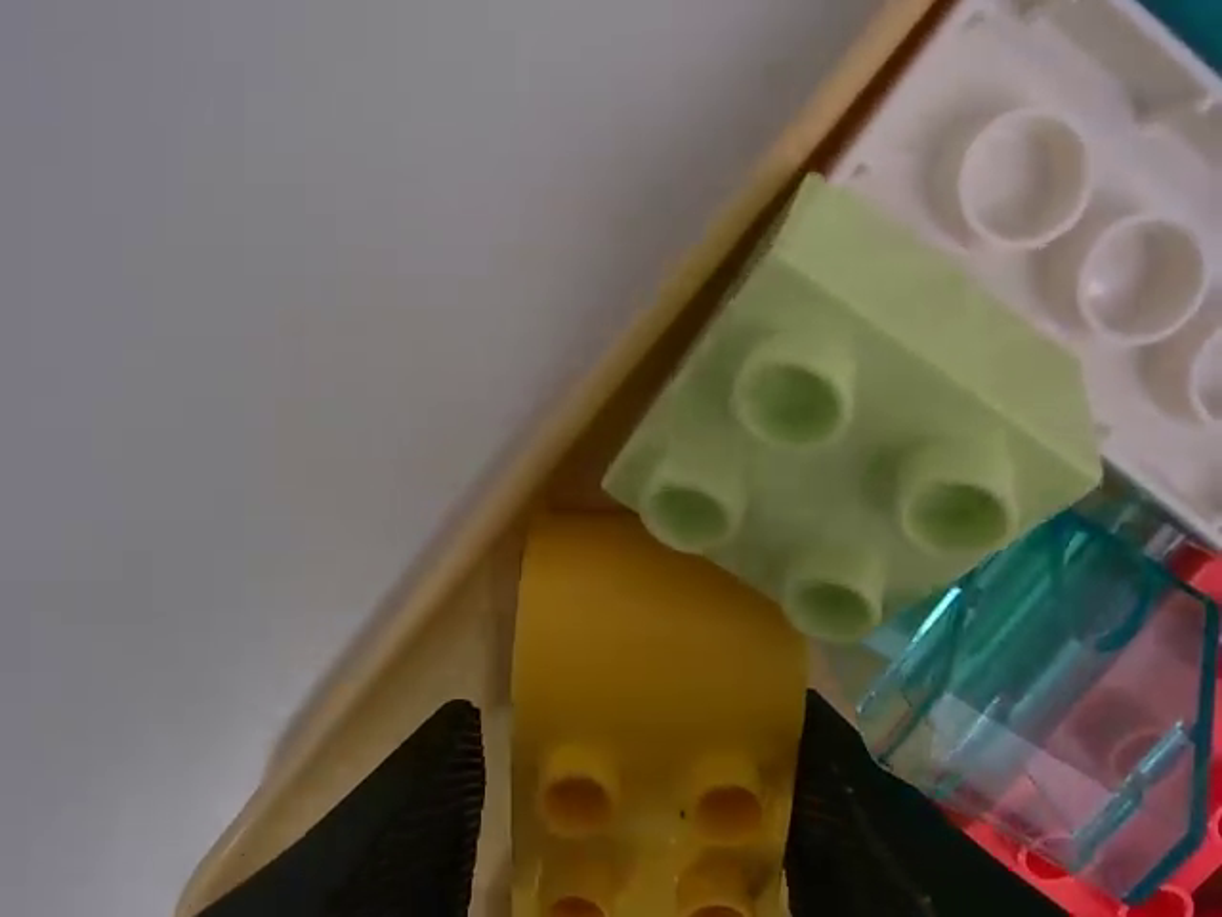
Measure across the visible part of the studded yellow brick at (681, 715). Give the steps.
Physical size ≈ 3.2 cm
Edge pixels: (512, 715), (802, 715)
Size in pixels = 802 - 512 = 290 px
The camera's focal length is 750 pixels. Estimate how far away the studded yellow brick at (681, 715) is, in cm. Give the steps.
Distance from the camera = focal length · physical size / size in pixels = 750 · 3.2 / 290 = 8.3 cm
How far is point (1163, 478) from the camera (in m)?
0.085
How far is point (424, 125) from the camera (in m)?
0.090
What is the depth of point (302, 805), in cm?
11.5
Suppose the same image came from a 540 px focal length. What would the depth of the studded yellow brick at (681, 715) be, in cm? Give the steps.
Distance from the camera = focal length · physical size / size in pixels = 540 · 3.2 / 290 = 6.0 cm
